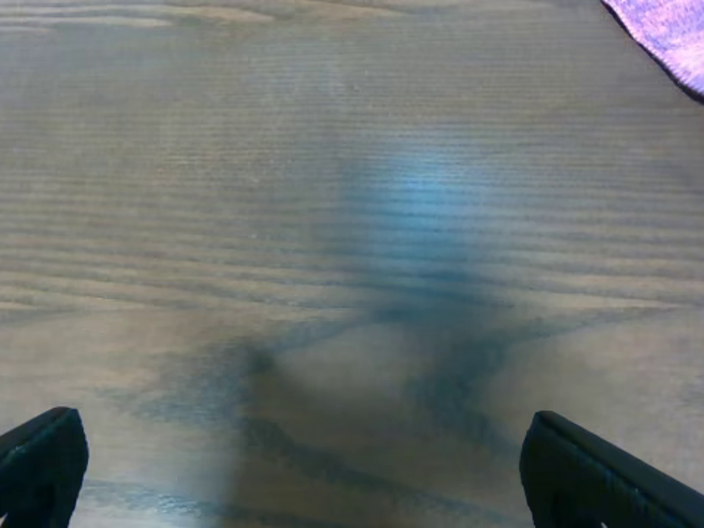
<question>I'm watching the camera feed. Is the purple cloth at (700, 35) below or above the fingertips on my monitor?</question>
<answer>above</answer>
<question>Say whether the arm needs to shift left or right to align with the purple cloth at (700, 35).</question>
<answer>right</answer>
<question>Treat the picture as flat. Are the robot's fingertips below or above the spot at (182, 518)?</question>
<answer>above</answer>
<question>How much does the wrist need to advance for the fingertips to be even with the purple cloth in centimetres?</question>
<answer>20.0 cm</answer>
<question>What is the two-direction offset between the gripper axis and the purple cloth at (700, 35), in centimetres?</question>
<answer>right 20.7 cm, then up 7.1 cm</answer>
